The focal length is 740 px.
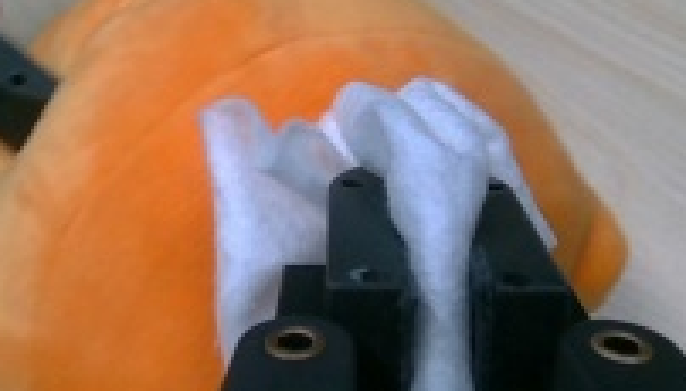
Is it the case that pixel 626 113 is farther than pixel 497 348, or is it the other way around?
pixel 626 113

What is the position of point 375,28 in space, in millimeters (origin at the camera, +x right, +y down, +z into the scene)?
(5, -29, 126)

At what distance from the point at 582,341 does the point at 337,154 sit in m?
0.05

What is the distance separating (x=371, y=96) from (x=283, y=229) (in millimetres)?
27

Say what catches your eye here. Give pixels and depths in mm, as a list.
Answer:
- white wipe [419, 144]: 94 mm

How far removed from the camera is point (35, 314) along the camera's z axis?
0.319ft

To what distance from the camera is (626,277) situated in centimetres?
19.1

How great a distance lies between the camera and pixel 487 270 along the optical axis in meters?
0.08

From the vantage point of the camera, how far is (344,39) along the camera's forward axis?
121 mm

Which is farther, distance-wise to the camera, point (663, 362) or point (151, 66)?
point (151, 66)

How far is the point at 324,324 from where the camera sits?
0.07 m

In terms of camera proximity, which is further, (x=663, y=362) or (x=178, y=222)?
(x=178, y=222)

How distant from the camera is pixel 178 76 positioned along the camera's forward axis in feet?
0.35

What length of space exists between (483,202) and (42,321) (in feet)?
0.20

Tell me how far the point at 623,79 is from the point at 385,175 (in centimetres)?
16.5

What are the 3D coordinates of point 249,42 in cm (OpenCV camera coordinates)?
(-1.4, -2.4, 11.3)

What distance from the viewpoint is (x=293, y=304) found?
8.5 cm

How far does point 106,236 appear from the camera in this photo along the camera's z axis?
0.10 metres
